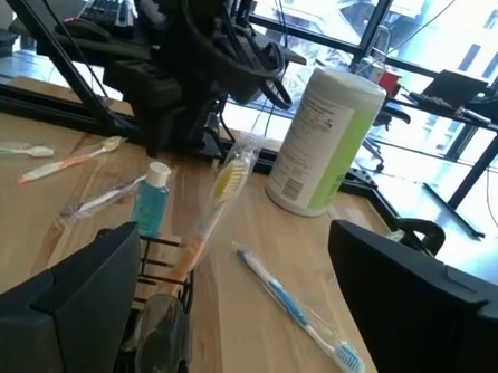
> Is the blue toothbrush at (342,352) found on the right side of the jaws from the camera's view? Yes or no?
Yes
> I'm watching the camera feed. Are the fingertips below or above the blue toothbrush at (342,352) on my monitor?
Above
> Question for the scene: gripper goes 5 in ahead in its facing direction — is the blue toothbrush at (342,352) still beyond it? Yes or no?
Yes
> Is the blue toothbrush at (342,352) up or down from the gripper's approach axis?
Down
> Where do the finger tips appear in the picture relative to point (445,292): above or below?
Above
